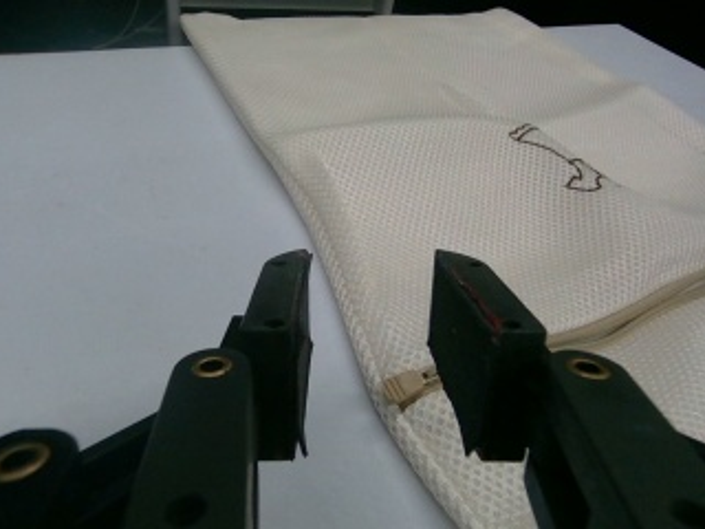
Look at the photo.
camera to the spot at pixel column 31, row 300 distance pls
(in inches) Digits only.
7.9
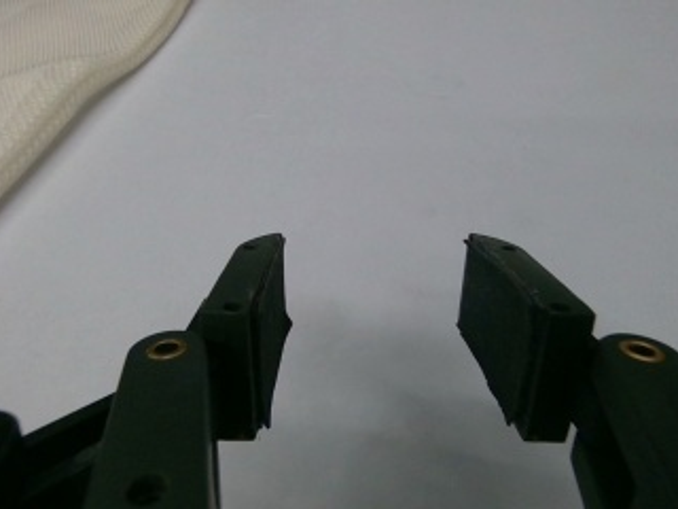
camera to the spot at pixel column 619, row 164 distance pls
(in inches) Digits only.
7.0
